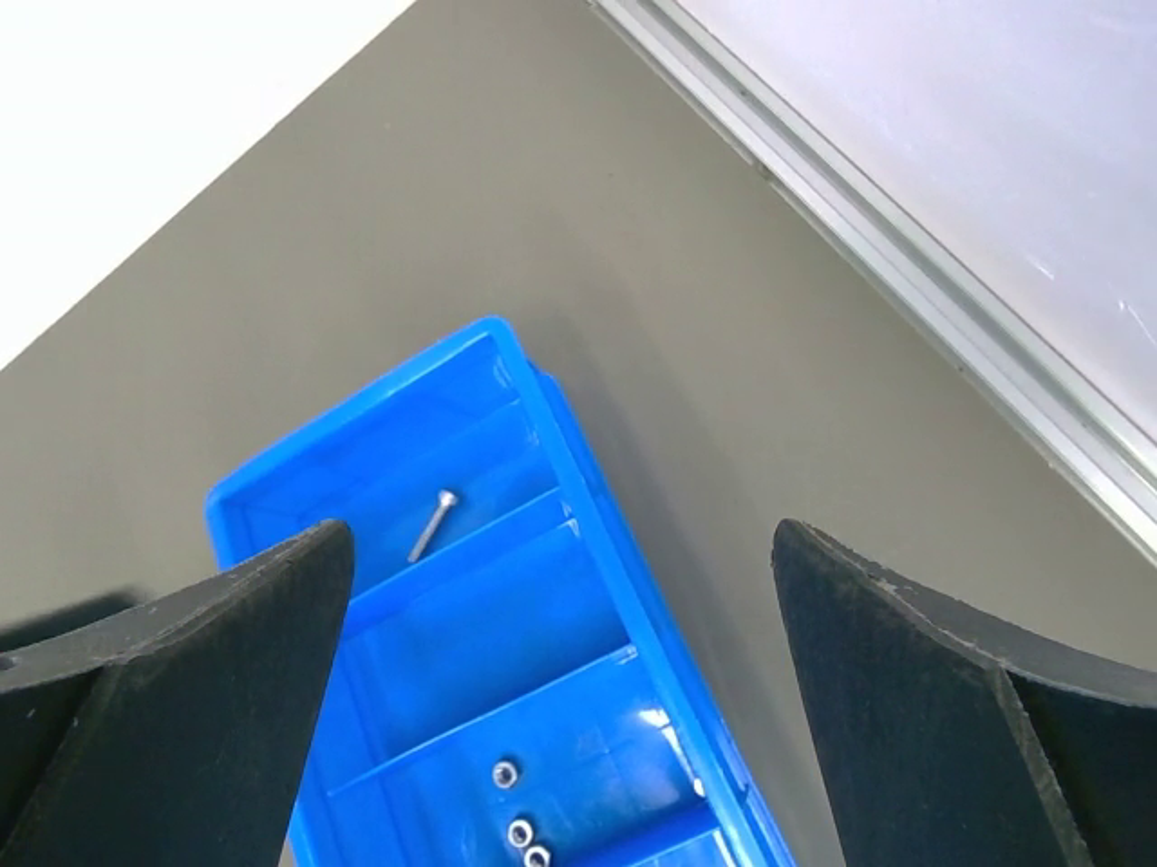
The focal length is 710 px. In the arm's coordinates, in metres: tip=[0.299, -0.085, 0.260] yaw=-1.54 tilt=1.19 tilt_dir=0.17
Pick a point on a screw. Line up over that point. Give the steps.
Screw: at (447, 497)
Going straight down, the gripper lands at: (718, 606)
Gap right in the image ≈ -0.157 m
Gap up in the image ≈ 0.066 m
Image right, in the arm's axes = (cos(yaw), sin(yaw)) = (cos(-1.54), sin(-1.54)) = (0.031, -1.000)
Image up, in the arm's axes = (-sin(yaw), cos(yaw)) = (1.000, 0.031)
Move = gap right × image right + gap up × image up = -0.157 × (0.031, -1.000) + 0.066 × (1.000, 0.031) = (0.061, 0.159) m
New position = tip + move = (0.299, -0.085) + (0.061, 0.159) = (0.360, 0.074) m
Length of the move = √(0.061² + 0.159²) = 0.170 m
Lined up already (within 0.02 m)? 0.170 ≥ 0.02, so no
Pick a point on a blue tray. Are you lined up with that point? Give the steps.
Blue tray: at (528, 649)
Going straight down, the gripper lands at: (718, 606)
Gap right in the image ≈ -0.105 m
Gap up in the image ≈ -0.022 m
Image right, in the arm's axes = (cos(yaw), sin(yaw)) = (cos(-1.54), sin(-1.54)) = (0.031, -1.000)
Image up, in the arm's axes = (-sin(yaw), cos(yaw)) = (1.000, 0.031)
Move = gap right × image right + gap up × image up = -0.105 × (0.031, -1.000) + (-0.022) × (1.000, 0.031) = (-0.025, 0.104) m
New position = tip + move = (0.299, -0.085) + (-0.025, 0.104) = (0.274, 0.019) m
Length of the move = √((-0.025)² + 0.104²) = 0.107 m
Lined up (within 0.02 m)? 0.107 ≥ 0.02, so no
